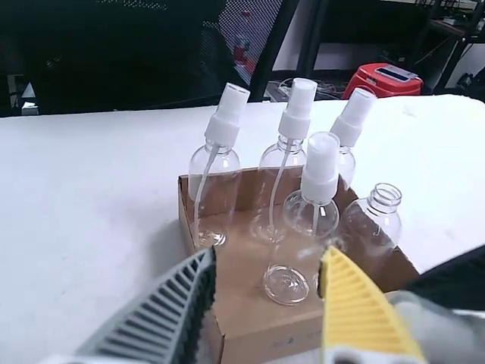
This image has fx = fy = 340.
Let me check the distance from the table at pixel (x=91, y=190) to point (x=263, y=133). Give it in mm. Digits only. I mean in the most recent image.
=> 251
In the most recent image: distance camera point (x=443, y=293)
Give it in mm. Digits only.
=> 99
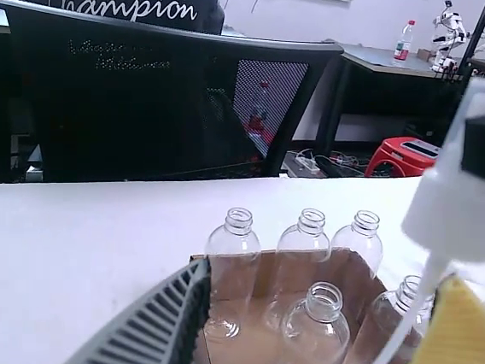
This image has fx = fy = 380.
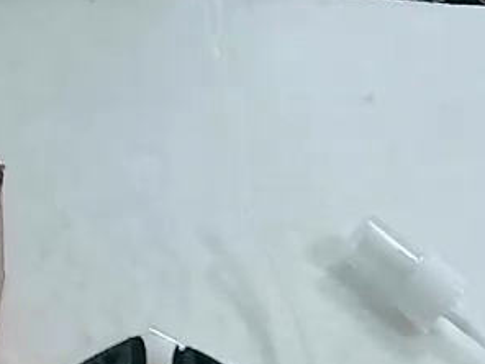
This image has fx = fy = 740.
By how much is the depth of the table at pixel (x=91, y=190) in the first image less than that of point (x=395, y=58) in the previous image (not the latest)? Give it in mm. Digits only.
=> 1648
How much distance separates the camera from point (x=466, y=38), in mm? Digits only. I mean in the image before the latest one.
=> 2071
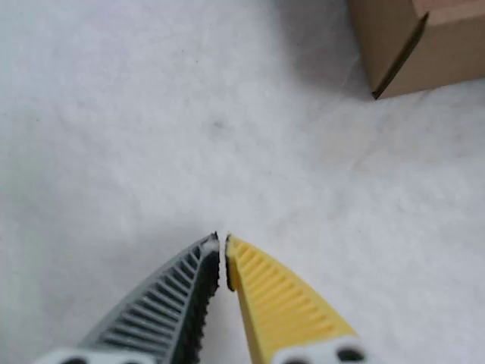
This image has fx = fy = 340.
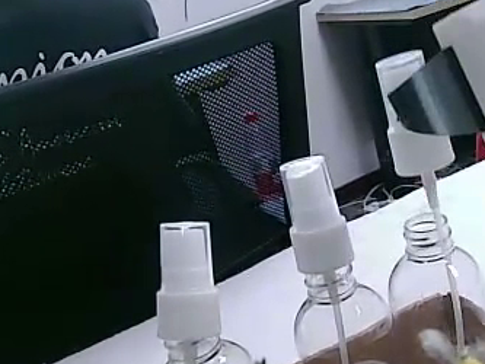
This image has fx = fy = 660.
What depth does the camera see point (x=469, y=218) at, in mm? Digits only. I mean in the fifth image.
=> 519
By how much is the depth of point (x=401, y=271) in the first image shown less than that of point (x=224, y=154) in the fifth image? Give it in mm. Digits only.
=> 440
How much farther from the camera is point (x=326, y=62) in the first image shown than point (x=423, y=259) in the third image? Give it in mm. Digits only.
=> 2326
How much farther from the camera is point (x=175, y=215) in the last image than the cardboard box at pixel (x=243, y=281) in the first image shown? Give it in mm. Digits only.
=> 398
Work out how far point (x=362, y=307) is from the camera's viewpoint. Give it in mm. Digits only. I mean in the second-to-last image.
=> 152
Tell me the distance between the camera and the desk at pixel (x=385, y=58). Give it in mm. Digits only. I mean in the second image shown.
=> 2024
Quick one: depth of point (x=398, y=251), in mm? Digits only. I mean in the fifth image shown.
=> 507
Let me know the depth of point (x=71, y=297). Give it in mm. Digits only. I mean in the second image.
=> 329
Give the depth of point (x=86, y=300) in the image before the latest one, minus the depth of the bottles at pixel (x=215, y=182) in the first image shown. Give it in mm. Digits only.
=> -109
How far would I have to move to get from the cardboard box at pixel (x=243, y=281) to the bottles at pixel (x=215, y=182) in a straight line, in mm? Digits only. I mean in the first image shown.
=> 95
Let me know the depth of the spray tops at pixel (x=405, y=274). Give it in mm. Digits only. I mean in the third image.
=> 251
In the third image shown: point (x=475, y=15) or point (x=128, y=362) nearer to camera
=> point (x=128, y=362)
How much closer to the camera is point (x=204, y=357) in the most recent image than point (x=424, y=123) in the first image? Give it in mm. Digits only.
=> 348
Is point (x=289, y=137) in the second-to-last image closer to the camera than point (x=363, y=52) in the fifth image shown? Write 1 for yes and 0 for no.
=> 1
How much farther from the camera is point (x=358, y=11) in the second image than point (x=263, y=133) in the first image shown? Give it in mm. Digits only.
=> 1794
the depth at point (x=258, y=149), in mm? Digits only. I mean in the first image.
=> 474
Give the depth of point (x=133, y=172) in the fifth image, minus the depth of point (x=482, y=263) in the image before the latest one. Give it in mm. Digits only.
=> 505
